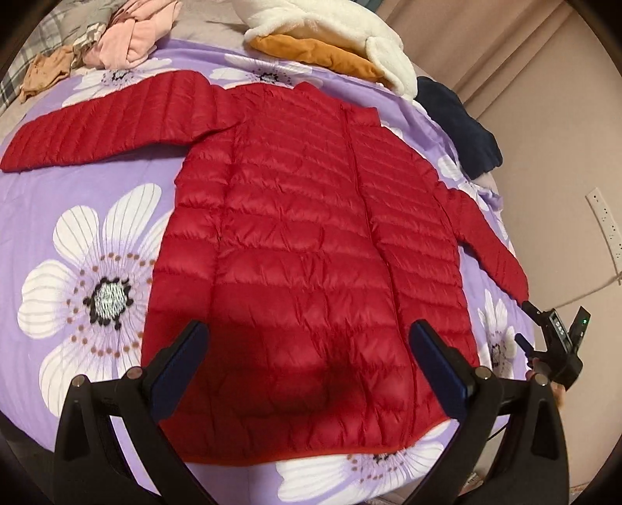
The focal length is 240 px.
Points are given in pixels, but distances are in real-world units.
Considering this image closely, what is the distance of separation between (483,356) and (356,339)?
0.876 ft

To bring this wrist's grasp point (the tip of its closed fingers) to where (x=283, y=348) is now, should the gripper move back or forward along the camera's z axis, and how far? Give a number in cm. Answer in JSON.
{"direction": "forward", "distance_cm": 3.7}

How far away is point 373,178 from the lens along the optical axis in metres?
0.302

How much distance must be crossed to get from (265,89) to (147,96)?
0.176m

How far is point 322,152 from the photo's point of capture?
0.936 feet

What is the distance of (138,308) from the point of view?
0.164m

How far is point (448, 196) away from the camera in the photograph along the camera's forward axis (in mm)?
355

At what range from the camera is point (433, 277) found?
0.850ft

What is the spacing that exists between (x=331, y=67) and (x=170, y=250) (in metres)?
0.474

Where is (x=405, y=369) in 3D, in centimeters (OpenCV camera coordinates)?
(8.1, 9.8, 17.9)

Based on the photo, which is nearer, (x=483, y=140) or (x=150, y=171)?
(x=150, y=171)

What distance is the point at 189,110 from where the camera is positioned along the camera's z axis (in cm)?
21.9

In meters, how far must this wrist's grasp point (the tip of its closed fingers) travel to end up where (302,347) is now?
0.053

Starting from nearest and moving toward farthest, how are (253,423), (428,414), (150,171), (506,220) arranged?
(253,423), (428,414), (150,171), (506,220)

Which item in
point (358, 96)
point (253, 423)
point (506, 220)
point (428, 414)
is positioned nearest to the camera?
point (253, 423)

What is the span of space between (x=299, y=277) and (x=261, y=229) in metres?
0.054

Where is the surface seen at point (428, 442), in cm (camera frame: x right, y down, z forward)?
(14.4, 22.9, 20.1)

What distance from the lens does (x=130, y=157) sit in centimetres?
21.2

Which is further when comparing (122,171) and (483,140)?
(483,140)

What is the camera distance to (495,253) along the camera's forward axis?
371 mm

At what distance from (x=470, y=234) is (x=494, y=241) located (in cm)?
10.0

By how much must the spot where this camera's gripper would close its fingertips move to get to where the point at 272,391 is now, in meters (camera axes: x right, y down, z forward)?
(-0.027, 0.063, 0.021)

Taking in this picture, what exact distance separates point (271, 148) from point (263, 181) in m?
0.054

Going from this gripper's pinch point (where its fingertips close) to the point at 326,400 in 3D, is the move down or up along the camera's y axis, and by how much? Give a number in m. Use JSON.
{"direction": "down", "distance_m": 0.073}

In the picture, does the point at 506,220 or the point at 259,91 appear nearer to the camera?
the point at 259,91

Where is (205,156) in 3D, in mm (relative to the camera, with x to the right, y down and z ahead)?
(-113, -106, 222)

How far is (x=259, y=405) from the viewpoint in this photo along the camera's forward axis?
0.475 feet
